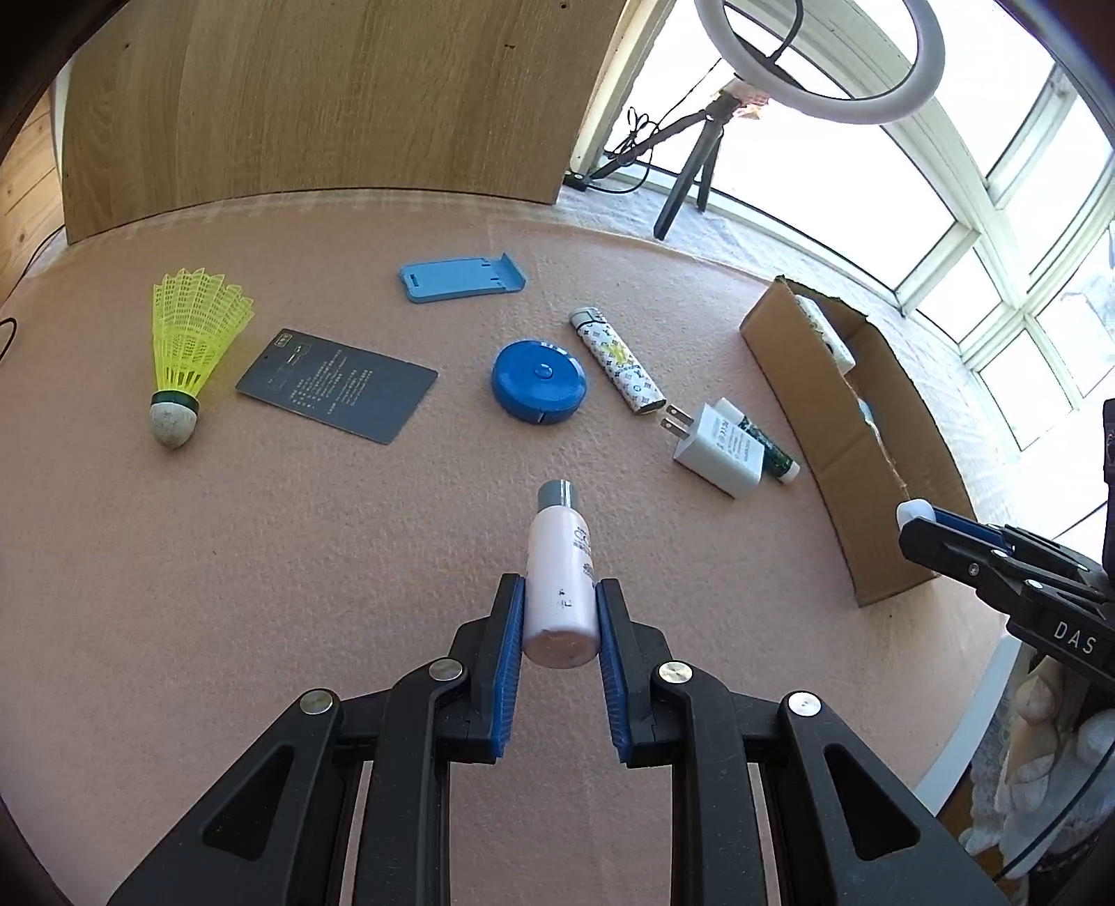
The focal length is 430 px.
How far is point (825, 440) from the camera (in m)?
0.262
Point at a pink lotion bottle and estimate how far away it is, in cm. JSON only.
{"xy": [559, 621], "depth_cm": 10.1}
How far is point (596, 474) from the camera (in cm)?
21.4
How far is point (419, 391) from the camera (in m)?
0.203
